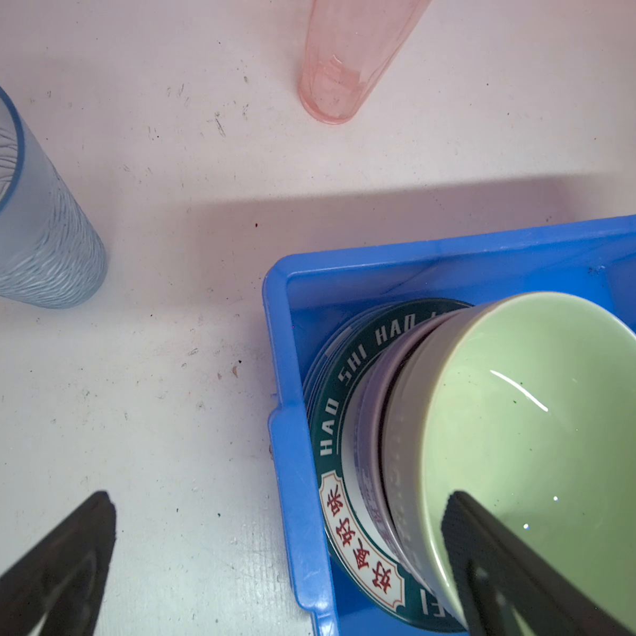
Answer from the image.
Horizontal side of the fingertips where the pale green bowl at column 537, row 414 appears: right
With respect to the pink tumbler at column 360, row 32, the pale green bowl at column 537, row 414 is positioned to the right in the frame.
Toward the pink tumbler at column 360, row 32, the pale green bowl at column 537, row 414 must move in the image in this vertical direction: up.
